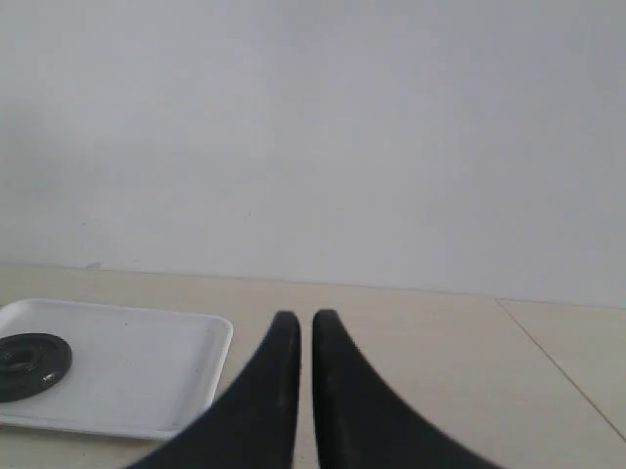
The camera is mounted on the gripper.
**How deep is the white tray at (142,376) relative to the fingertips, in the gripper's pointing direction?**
Around 28.4 centimeters forward.

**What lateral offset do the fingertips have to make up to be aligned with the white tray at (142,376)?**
That's 15.9 centimeters left.

